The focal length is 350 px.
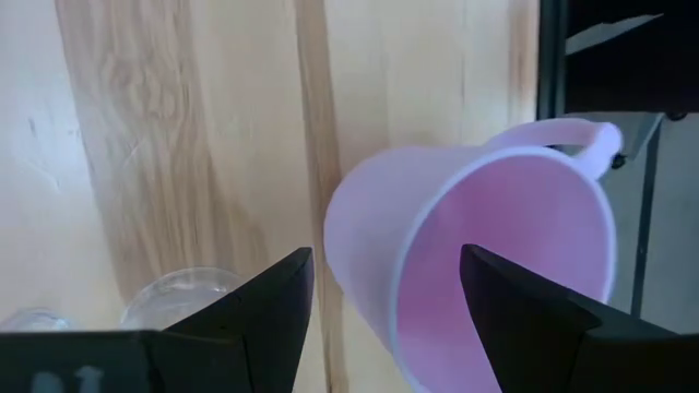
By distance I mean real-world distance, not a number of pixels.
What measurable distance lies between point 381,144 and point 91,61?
0.13 metres

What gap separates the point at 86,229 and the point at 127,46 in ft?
0.25

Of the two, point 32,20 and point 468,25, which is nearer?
point 32,20

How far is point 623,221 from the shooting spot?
1.10 m

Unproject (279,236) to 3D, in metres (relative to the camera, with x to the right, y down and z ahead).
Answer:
(-0.036, 0.018, 0.174)

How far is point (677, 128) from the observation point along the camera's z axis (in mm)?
1117

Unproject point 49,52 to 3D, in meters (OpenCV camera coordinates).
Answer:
(-0.114, -0.056, 0.132)

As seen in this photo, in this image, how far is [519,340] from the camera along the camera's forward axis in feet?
0.24

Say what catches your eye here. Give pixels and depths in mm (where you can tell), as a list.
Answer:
- mug (437, 219): 186 mm
- clear cup (180, 297)

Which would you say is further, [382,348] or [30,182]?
[382,348]

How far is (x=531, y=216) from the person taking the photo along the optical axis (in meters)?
0.14

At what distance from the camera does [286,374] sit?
0.261 ft

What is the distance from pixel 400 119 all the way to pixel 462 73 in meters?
0.04

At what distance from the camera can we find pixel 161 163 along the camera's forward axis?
0.494 ft

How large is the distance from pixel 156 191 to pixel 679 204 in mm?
1566

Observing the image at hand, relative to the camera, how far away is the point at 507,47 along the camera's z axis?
0.661 ft

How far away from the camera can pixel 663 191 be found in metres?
1.14

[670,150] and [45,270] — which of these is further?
[670,150]
